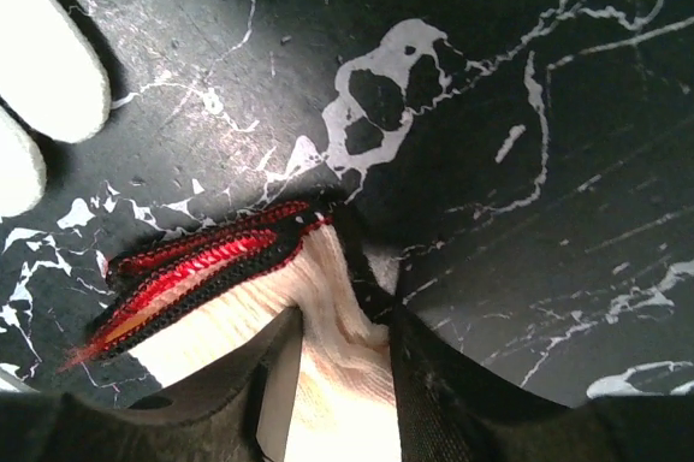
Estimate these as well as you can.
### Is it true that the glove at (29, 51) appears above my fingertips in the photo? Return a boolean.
True.

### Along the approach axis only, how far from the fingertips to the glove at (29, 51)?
Looking down the gripper's axis, the fingertips are behind the glove at (29, 51) by 0.029 m.

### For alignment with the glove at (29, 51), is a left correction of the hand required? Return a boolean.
true

